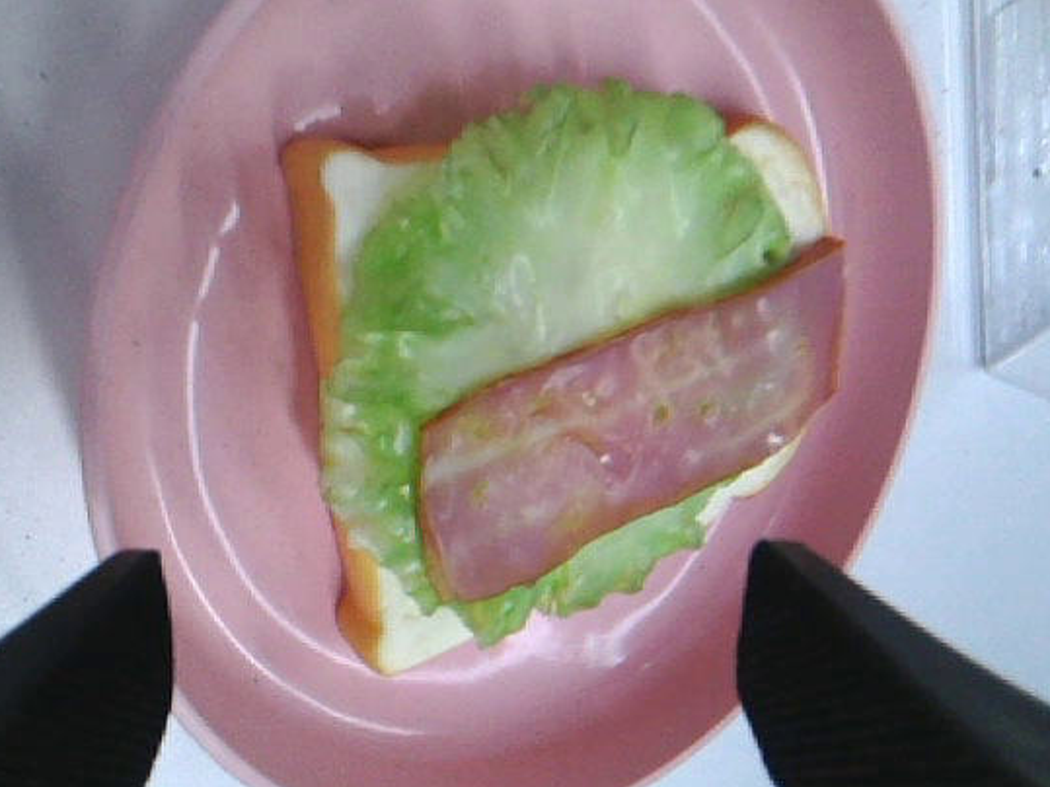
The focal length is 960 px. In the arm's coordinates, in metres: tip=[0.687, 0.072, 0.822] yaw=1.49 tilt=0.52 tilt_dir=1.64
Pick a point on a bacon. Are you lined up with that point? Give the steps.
Bacon: pixel (622, 425)
Where the gripper would land: (234, 409)
Gap right in the image ≈ 0.074 m
Gap up in the image ≈ -0.005 m
Image right, in the arm's axes = (cos(yaw), sin(yaw)) = (cos(1.49), sin(1.49)) = (0.081, 0.997)
Image up, in the arm's axes = (-sin(yaw), cos(yaw)) = (-0.997, 0.081)
Move = gap right × image right + gap up × image up = 0.074 × (0.081, 0.997) + (-0.005) × (-0.997, 0.081) = (0.011, 0.073) m
Target = tip + move = (0.687, 0.072) + (0.011, 0.073) = (0.698, 0.145) m
Length of the move = √(0.011² + 0.073²) = 0.074 m
Lined up (within 0.02 m)? 0.074 ≥ 0.02, so no
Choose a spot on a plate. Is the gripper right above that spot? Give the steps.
Plate: pixel (203, 425)
Where the gripper would land: (234, 409)
Gap right in the image ≈ -0.006 m
Gap up in the image ≈ -0.001 m
Image right, in the arm's axes = (cos(yaw), sin(yaw)) = (cos(1.49), sin(1.49)) = (0.081, 0.997)
Image up, in the arm's axes = (-sin(yaw), cos(yaw)) = (-0.997, 0.081)
Move = gap right × image right + gap up × image up = -0.006 × (0.081, 0.997) + (-0.001) × (-0.997, 0.081) = (0.001, -0.006) m
Target = tip + move = (0.687, 0.072) + (0.001, -0.006) = (0.688, 0.066) m
Length of the move = √(0.001² + (-0.006)²) = 0.006 m
Lined up (within 0.02 m)? 0.006 < 0.02, so yes
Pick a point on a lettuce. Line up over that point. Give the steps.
Lettuce: pixel (554, 228)
Where the gripper would land: (234, 409)
Gap right in the image ≈ 0.056 m
Gap up in the image ≈ 0.038 m
Image right, in the arm's axes = (cos(yaw), sin(yaw)) = (cos(1.49), sin(1.49)) = (0.081, 0.997)
Image up, in the arm's axes = (-sin(yaw), cos(yaw)) = (-0.997, 0.081)
Move = gap right × image right + gap up × image up = 0.056 × (0.081, 0.997) + 0.038 × (-0.997, 0.081) = (-0.033, 0.059) m
Target = tip + move = (0.687, 0.072) + (-0.033, 0.059) = (0.654, 0.131) m
Length of the move = √((-0.033)² + 0.059²) = 0.068 m
Lined up before moving (within 0.02 m)? 0.068 ≥ 0.02, so no
